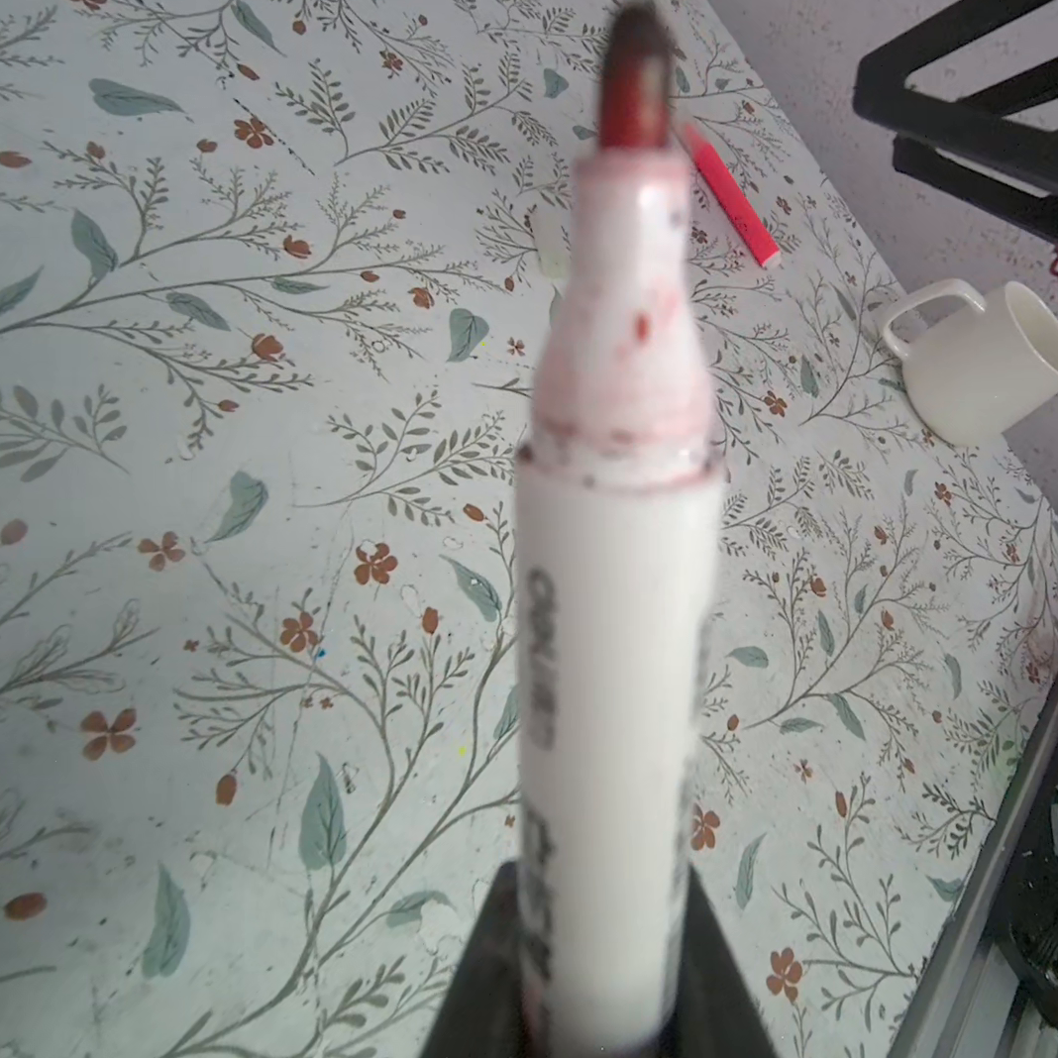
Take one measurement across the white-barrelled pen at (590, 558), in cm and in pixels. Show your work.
Actual size ~ 1.5 cm
Endpoints: (515, 558), (718, 558)
Apparent size = 718 - 515 = 203 px
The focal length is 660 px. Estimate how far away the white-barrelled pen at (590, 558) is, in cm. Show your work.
Distance from the camera = focal length * actual size / apparent size = 660 * 1.5 / 203 = 4.9 cm
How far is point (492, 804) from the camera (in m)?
0.243
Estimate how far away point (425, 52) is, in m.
0.391
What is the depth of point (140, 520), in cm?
22.2
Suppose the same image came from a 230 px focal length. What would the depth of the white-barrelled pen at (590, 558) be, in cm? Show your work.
Distance from the camera = focal length * actual size / apparent size = 230 * 1.5 / 203 = 1.7 cm
